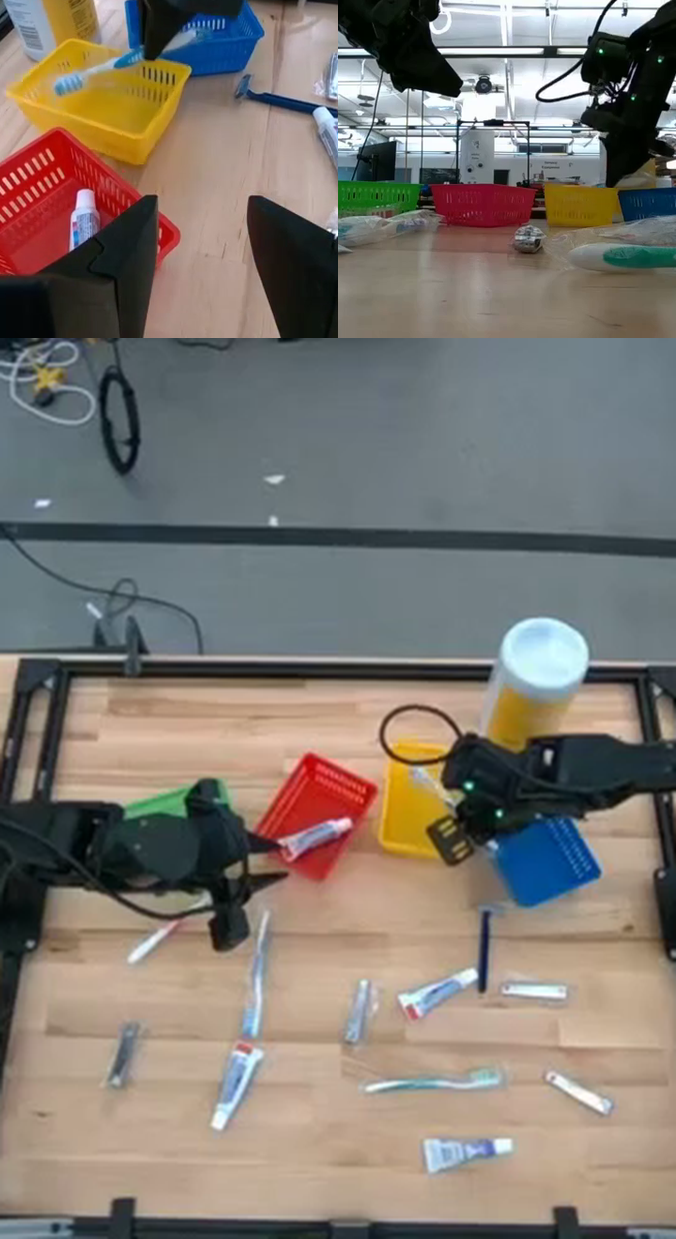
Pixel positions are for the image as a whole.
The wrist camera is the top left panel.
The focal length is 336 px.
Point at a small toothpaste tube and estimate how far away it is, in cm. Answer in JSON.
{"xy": [84, 219], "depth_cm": 27.2}
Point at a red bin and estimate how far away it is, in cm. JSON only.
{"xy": [38, 209], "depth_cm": 30.2}
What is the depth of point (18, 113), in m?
0.386
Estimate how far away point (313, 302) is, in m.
0.066
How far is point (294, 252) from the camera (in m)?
0.073
